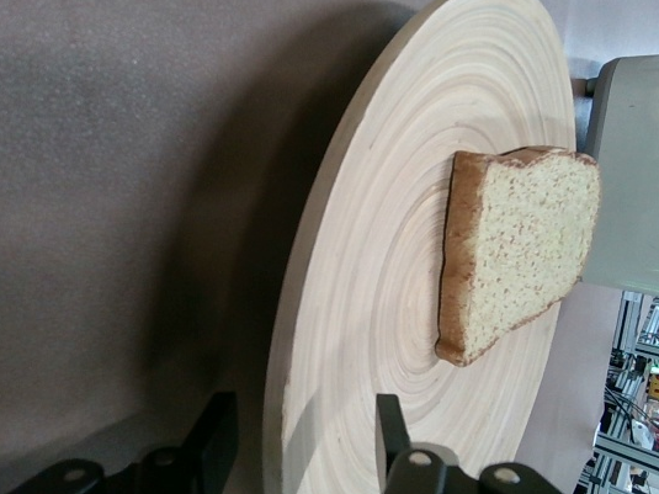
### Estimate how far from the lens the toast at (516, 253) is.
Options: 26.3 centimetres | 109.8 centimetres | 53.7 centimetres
26.3 centimetres

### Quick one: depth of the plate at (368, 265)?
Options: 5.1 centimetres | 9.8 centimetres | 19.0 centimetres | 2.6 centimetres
19.0 centimetres

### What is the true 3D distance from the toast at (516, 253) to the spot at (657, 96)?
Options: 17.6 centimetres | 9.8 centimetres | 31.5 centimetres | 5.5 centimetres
31.5 centimetres

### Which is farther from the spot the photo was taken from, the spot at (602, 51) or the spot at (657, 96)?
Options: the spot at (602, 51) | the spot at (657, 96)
the spot at (602, 51)

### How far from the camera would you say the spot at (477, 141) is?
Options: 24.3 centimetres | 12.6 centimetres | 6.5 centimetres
24.3 centimetres

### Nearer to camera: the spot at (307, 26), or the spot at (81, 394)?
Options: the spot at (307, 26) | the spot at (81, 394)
the spot at (81, 394)

